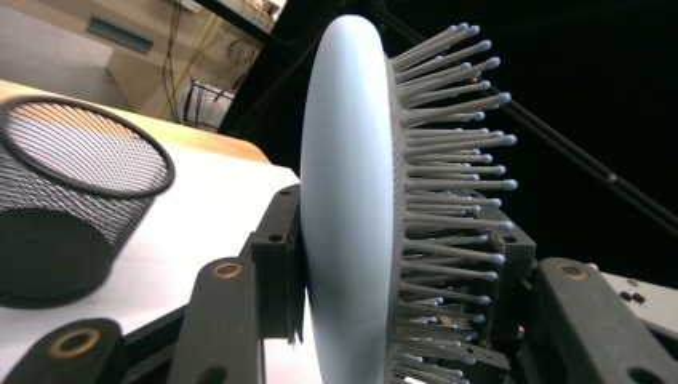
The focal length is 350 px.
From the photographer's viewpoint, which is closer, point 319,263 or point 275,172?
point 319,263

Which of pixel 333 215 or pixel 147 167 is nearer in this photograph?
pixel 333 215

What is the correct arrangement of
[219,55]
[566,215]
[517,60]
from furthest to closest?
[219,55], [517,60], [566,215]

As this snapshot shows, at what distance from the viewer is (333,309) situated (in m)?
0.08

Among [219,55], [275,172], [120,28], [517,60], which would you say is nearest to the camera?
[275,172]

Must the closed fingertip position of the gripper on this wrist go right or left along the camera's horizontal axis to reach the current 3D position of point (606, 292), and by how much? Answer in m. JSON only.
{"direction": "right", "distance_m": 0.041}

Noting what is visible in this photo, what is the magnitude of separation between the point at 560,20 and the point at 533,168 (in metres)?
0.44

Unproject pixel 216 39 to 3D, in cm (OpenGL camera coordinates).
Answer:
(-52.9, 65.6, -148.3)

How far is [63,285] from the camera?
0.682ft

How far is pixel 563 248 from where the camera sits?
96.3cm

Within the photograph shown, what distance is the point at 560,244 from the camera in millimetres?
968

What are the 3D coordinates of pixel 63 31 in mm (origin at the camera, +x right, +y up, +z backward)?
(-1444, 839, -1797)

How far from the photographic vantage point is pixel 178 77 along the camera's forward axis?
1504 mm

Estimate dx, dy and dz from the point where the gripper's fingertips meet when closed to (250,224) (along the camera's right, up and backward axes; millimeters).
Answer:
(-117, -32, -303)

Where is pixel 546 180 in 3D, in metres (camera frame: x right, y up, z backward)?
(0.591, 0.034, -0.989)

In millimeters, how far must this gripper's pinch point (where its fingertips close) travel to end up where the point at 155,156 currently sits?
185

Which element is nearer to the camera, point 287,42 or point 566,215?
point 566,215

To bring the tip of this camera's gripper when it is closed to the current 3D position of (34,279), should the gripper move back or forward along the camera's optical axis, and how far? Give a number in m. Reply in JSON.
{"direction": "forward", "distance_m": 0.083}

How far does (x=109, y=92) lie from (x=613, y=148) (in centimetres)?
199.0

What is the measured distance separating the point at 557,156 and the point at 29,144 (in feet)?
3.64

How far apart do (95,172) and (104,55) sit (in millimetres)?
2134

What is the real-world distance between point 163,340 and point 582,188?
1.11m

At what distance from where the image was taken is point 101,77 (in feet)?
5.54

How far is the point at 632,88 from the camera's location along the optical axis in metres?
0.90

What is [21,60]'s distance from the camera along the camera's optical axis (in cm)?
140.3

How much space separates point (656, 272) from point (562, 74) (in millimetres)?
574

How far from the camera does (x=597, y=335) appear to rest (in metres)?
0.06
